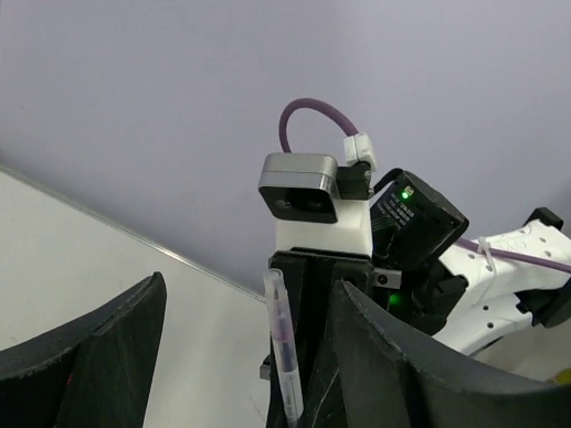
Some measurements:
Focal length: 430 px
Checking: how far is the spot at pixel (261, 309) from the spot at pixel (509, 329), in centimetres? 42.2 cm
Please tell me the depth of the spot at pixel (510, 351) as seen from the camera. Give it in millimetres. 978 mm
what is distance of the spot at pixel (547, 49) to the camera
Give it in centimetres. 64.3 cm
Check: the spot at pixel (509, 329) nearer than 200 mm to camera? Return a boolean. false
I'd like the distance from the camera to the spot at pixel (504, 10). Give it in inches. 24.7 in
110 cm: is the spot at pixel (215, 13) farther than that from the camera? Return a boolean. false
